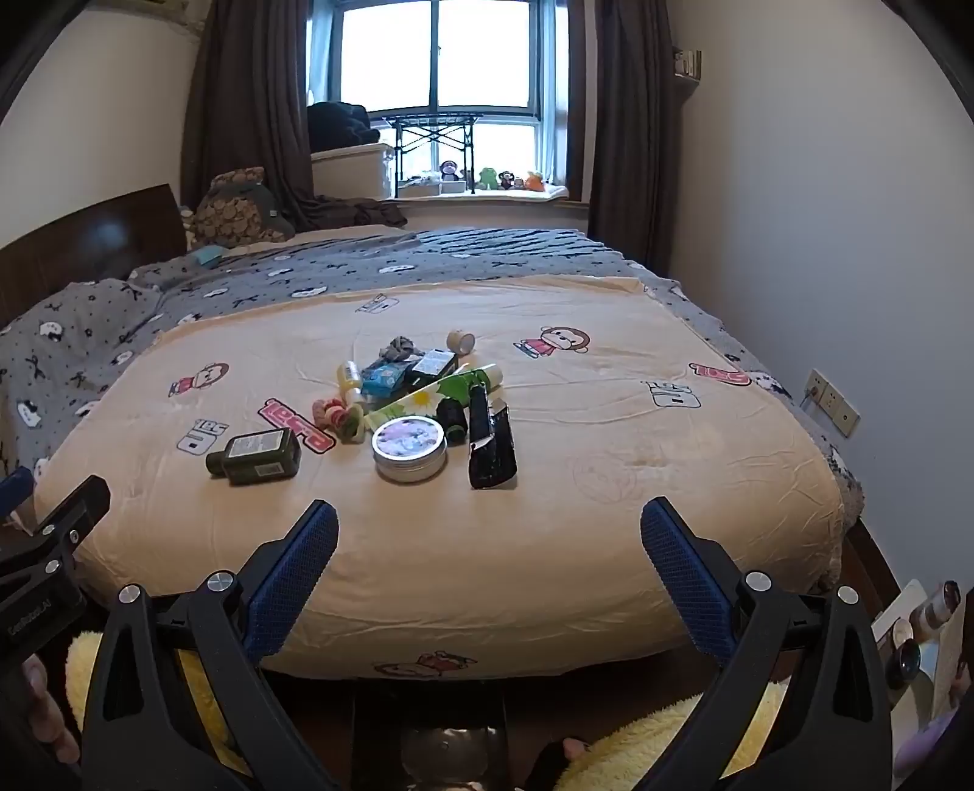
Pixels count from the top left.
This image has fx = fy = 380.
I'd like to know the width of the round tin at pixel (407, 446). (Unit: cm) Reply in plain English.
The round tin at pixel (407, 446) is approximately 6.5 centimetres in width.

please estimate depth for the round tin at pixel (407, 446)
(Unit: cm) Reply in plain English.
From the viewpoint of this photo, the round tin at pixel (407, 446) is 32.6 centimetres away.

